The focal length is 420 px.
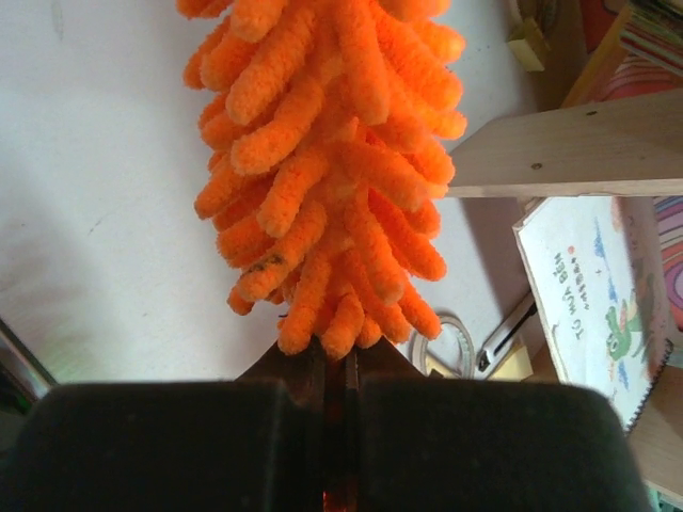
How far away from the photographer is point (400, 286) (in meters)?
0.088

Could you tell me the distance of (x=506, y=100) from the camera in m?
0.471

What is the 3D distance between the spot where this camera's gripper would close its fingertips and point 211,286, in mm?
175

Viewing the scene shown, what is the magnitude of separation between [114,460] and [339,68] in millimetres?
77

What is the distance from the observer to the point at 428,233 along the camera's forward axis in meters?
0.094

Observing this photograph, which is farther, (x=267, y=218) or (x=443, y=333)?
(x=443, y=333)

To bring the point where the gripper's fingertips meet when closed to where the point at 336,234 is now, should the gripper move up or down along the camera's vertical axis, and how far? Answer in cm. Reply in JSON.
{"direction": "up", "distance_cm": 2.3}

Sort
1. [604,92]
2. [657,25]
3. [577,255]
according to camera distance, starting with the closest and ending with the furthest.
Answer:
1. [577,255]
2. [657,25]
3. [604,92]

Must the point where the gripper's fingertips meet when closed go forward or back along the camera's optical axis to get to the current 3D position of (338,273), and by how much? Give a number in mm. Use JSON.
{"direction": "back", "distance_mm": 51}

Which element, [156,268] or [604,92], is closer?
[156,268]

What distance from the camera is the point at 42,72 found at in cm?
23.1

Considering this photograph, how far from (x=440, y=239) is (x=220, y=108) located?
35.7cm

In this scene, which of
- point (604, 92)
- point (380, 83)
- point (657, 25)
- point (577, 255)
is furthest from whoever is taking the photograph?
point (604, 92)

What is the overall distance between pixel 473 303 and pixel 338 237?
0.414 m

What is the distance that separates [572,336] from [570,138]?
159 mm

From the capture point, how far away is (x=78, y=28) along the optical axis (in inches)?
9.39

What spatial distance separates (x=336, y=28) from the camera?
8.2cm

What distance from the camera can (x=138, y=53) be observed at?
25.7 cm

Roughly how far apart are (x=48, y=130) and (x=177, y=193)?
0.254 ft

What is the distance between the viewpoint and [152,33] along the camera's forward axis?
26.0cm

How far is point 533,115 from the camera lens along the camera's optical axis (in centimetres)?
41.6

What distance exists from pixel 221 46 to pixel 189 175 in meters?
0.212

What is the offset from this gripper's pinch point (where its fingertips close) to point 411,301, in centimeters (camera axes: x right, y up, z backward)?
(1.9, 0.7, 4.7)

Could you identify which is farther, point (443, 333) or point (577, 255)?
point (443, 333)

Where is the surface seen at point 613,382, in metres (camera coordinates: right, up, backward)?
(0.022, -0.011, -0.034)

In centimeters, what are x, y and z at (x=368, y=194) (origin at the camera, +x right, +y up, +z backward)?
(0.6, 1.4, -9.5)

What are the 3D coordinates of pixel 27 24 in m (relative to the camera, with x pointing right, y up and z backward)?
(-0.170, 0.125, -0.225)
